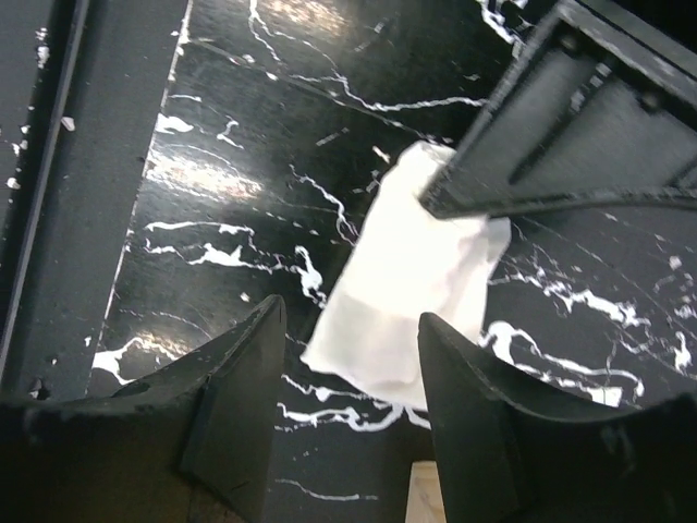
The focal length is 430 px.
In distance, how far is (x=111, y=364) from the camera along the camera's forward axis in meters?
0.186

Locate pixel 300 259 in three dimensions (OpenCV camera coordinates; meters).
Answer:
(-0.023, -0.003, 0.189)

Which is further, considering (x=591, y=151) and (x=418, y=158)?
(x=418, y=158)

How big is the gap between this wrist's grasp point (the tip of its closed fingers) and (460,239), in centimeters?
5.9

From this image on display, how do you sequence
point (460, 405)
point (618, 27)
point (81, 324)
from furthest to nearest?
point (81, 324) → point (618, 27) → point (460, 405)

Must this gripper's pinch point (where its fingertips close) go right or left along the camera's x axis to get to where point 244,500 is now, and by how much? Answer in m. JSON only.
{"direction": "left", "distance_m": 0.024}

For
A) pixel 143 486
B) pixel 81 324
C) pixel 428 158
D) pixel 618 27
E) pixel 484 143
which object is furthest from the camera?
pixel 81 324

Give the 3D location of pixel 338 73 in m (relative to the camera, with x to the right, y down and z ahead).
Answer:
(-0.006, -0.080, 0.176)

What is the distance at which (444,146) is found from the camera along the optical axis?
0.617 ft

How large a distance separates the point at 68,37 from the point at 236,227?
97 mm

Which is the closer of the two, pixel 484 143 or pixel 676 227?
pixel 484 143

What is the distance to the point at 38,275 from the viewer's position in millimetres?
189

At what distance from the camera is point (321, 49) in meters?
0.173

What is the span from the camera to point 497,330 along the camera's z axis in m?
0.212

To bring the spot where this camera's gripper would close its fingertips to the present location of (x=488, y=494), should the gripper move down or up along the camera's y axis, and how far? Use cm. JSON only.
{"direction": "down", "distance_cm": 2.0}

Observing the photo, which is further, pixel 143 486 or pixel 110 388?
pixel 110 388

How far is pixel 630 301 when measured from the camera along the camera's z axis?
0.724 ft

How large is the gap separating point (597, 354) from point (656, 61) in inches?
6.23

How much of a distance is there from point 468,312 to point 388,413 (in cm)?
6.9

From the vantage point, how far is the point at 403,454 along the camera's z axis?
0.716ft

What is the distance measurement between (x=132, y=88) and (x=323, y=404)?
0.540ft

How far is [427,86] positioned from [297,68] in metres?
0.055

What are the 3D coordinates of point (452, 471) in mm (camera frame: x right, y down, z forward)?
(23, 48, 100)

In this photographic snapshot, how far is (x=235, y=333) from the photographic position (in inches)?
4.68

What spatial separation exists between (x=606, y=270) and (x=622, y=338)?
40 mm

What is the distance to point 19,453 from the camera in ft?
0.125

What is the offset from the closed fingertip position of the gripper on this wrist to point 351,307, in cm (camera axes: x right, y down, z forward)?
(0.1, -0.2, 2.7)
